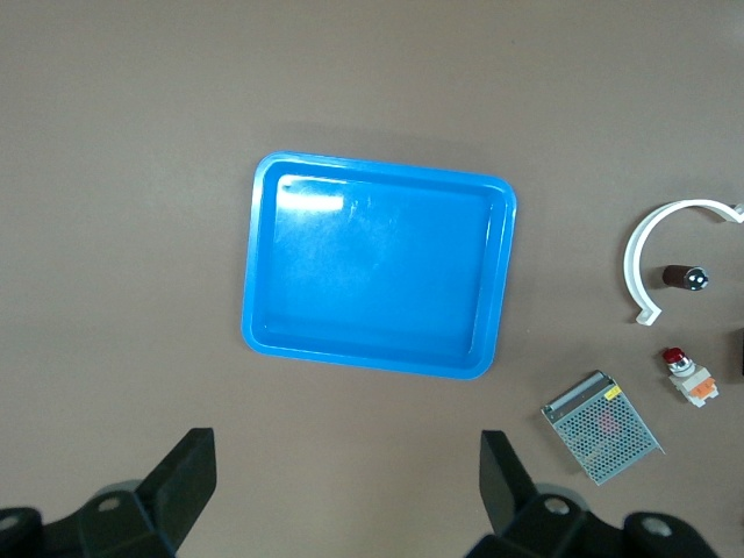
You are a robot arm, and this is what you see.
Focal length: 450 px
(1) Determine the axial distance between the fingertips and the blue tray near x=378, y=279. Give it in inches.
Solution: 17.7
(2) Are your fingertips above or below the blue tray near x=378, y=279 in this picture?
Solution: below
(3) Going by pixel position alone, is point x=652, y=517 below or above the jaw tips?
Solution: below
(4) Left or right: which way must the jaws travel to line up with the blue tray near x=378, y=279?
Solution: right
